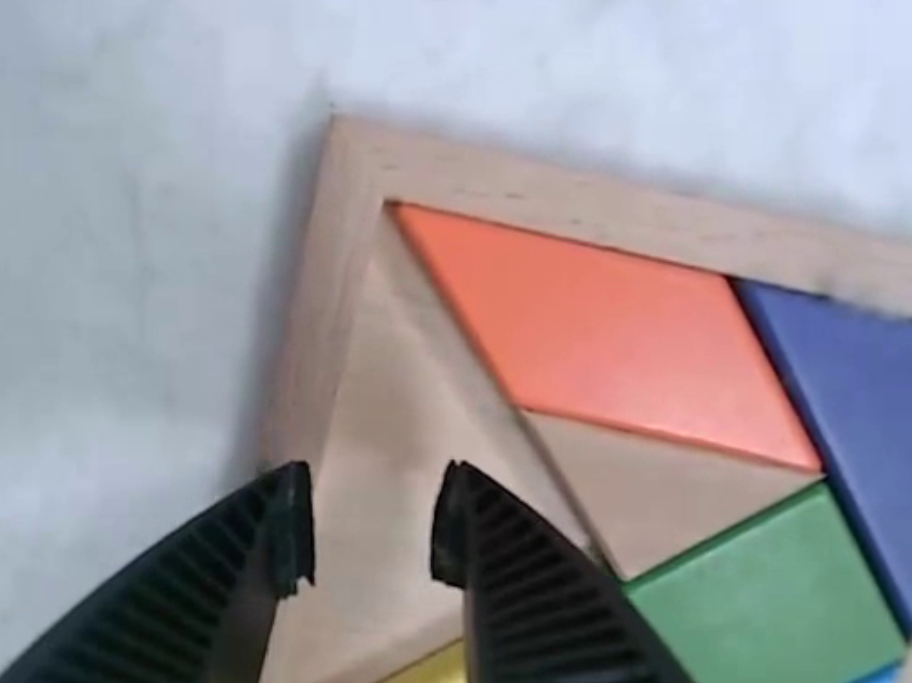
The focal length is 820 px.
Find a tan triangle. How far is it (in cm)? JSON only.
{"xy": [654, 498], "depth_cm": 12.3}
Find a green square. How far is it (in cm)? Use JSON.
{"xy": [773, 613], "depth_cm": 12.5}
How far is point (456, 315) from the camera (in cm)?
11.9
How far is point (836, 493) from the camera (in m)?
0.120
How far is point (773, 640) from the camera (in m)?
0.127
